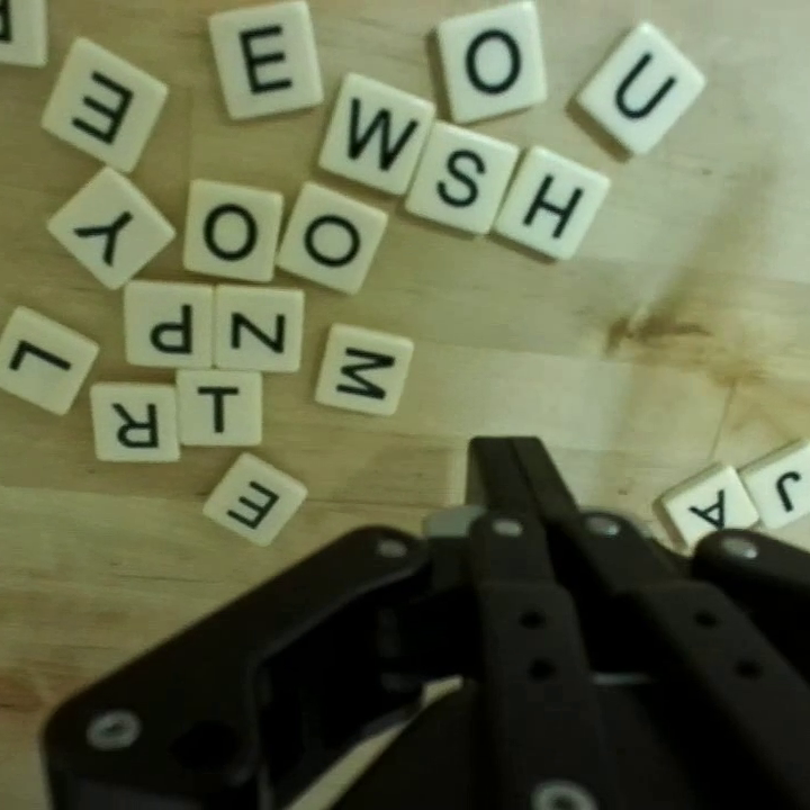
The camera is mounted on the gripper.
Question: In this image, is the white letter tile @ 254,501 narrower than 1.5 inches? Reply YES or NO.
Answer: YES

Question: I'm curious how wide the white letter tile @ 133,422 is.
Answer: 0.7 inches

